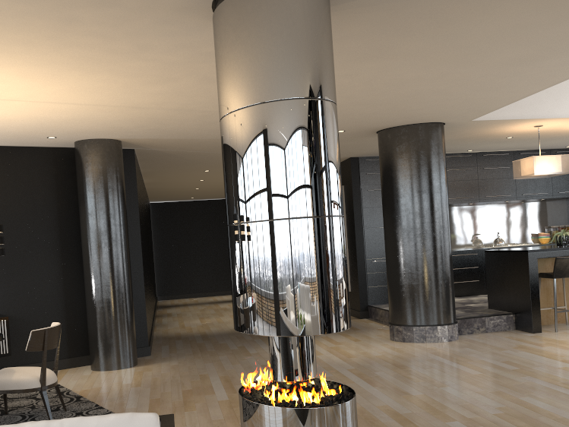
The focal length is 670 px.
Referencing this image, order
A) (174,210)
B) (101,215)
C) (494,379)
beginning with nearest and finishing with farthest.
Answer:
(494,379) → (101,215) → (174,210)

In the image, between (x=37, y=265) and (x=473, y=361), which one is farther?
(x=37, y=265)

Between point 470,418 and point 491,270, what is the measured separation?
4957 millimetres

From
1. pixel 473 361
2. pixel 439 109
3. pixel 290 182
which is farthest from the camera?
pixel 439 109

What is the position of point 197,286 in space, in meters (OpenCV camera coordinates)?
(-2.44, 2.05, 18.89)

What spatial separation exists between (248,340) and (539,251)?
4198 mm

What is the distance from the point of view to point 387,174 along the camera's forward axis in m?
8.60

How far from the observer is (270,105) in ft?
11.2

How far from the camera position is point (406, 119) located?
803 cm

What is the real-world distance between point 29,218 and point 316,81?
580cm

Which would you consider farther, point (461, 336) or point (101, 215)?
point (461, 336)

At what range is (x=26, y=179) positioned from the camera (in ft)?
26.9

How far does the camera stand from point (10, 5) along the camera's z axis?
12.2 feet

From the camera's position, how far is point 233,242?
368 centimetres

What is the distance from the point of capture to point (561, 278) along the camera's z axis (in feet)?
30.0

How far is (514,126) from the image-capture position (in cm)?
910

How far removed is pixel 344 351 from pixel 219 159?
12.9ft

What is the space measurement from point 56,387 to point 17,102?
2.50 metres

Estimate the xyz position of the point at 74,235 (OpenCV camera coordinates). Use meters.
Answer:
(-2.61, 0.28, 8.45)

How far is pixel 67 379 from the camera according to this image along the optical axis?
7.52 metres

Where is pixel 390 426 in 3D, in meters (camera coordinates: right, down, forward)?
(0.76, 1.53, 4.71)

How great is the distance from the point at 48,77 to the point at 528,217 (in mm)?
9834
